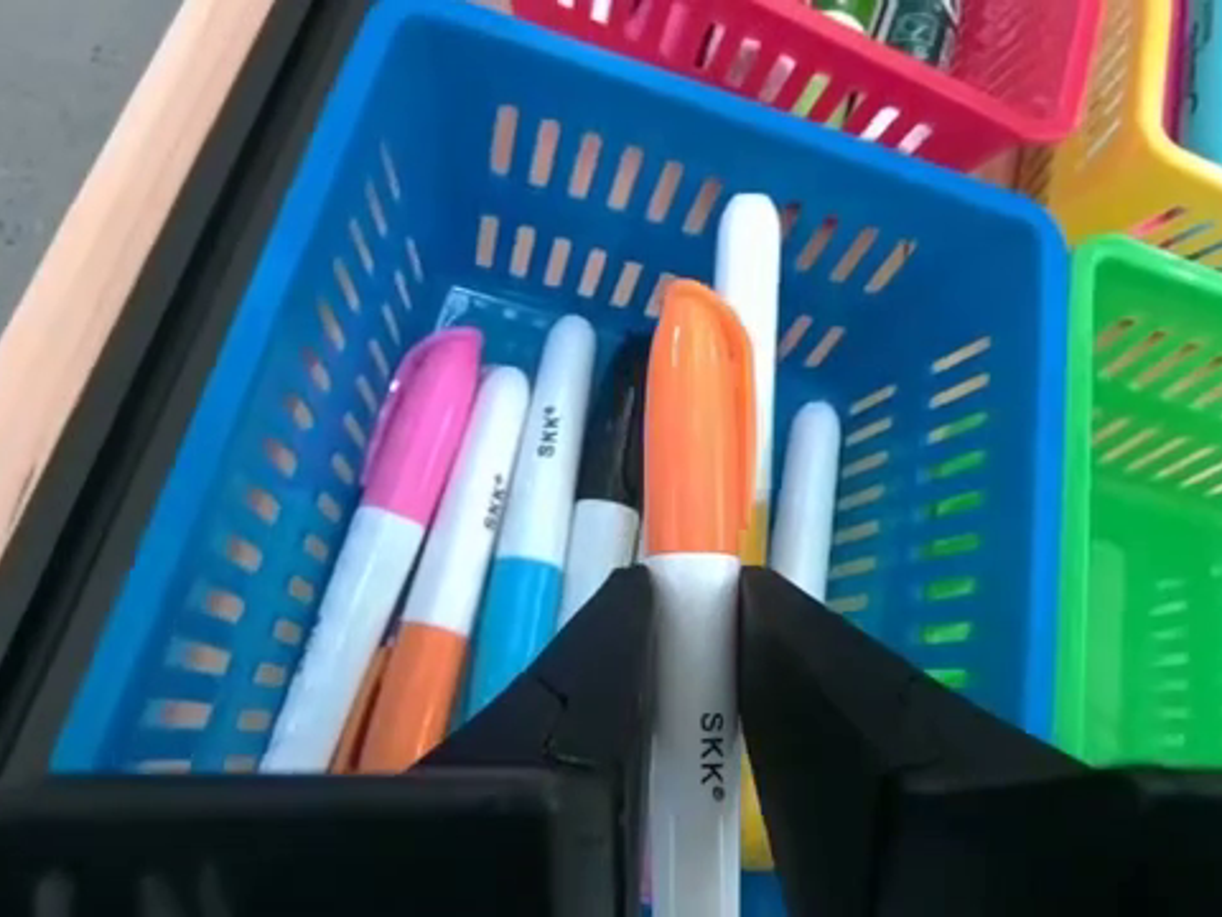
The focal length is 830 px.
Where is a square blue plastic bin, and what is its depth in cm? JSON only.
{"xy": [525, 166], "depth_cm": 13.8}
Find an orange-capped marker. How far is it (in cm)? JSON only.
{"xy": [701, 383], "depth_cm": 10.9}
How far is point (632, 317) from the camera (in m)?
0.165
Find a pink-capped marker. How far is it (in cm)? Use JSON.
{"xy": [411, 449], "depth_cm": 14.2}
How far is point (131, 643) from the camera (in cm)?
8.8
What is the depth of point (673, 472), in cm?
10.5
